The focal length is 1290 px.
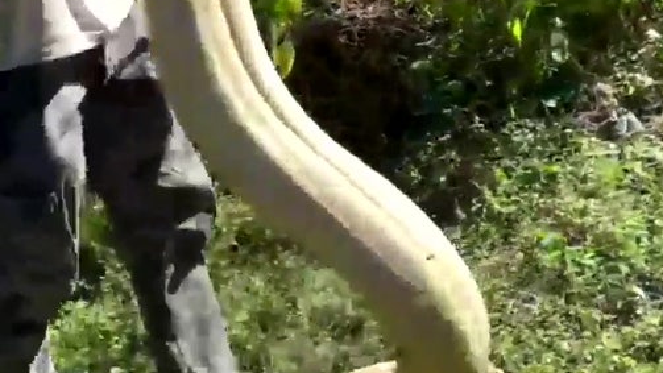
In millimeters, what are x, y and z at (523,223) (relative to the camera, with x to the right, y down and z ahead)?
(447, 86, 2999)

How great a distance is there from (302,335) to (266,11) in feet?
2.46

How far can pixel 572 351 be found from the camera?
2537 mm

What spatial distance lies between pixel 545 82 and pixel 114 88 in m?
1.68

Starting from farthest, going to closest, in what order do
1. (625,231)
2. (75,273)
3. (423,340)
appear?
(625,231)
(75,273)
(423,340)

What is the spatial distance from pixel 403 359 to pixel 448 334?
8 centimetres

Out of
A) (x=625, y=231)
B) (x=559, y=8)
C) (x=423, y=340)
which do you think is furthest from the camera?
(x=559, y=8)

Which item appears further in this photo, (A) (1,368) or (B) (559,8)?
(B) (559,8)

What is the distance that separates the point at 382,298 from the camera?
1762 mm

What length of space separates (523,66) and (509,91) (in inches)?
3.3

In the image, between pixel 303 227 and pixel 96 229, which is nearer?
pixel 303 227

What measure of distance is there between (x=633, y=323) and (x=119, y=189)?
1124 millimetres

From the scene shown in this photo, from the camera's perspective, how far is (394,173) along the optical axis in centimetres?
328

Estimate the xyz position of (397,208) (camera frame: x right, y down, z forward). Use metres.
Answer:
(0.09, 0.03, 1.80)

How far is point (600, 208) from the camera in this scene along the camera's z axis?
9.84ft

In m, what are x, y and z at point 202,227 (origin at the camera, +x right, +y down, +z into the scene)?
(-0.22, 0.07, 2.19)

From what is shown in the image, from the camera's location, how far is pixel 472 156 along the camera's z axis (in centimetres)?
328

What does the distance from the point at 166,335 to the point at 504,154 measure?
130cm

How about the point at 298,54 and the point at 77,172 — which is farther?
the point at 298,54

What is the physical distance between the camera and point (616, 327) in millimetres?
2623

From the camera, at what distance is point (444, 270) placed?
1.78 meters

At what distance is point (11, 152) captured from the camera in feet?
6.36

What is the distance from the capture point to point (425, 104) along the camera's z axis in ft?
11.3
